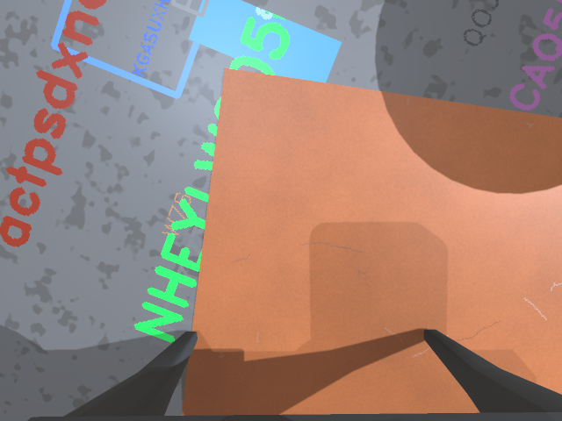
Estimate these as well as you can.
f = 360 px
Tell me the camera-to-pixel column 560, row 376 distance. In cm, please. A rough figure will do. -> The camera is 13cm from pixel column 560, row 376.
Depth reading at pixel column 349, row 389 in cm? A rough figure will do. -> Approximately 13cm.
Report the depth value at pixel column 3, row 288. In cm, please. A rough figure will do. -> Estimated at 13cm.
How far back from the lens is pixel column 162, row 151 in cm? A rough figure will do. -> Approximately 12cm.
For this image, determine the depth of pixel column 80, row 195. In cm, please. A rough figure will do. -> It's roughly 12cm from the lens.
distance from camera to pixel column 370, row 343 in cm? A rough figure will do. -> Close to 13cm.
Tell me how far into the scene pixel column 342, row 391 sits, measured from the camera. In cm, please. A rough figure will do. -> It's roughly 13cm from the lens.
